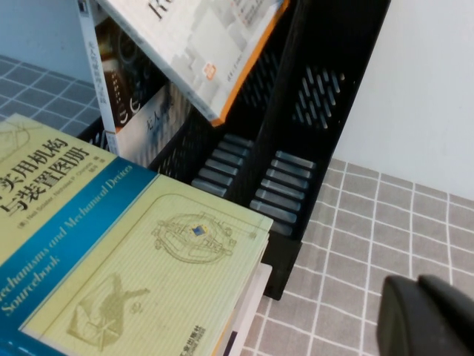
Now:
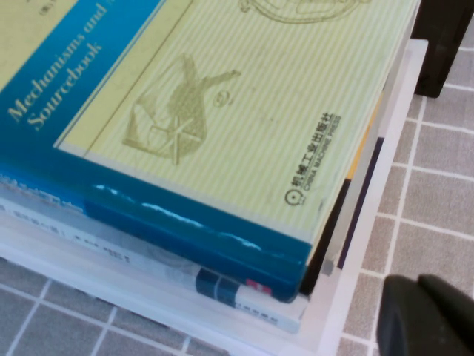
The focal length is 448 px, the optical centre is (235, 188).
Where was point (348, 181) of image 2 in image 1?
out of view
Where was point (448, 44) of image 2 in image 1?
[284, 270]
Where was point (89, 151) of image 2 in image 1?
[43, 336]
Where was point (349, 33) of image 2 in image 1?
[217, 274]
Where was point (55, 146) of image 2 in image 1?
[19, 329]
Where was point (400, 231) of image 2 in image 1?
out of view
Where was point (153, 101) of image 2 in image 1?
[91, 304]
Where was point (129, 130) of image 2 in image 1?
[72, 323]
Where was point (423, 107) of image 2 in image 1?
[269, 306]
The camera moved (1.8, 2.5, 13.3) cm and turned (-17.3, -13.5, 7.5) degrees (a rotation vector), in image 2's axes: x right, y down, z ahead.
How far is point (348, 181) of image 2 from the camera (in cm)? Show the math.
Match in image 1: out of view, so can't triangulate
Estimated depth ≈ 18.6 cm
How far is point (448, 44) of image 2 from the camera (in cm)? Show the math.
Match in image 1: (284, 270)
Lens distortion: small
Without the rotation = (284, 270) rotated by (17.3, 13.5, -7.5) degrees = (397, 119)
Parallax in y = 119 - 44 = 75 px
Pixels from centre = 119 - 188 = -69 px
Depth = (focal length × move down - pixels from centre × move ahead) / parallax = (448 × 2.5 - (-69) × 13.3) / 75 = (1120 - (-917.7)) / 75 = 2037.7 / 75 = 27.2 cm
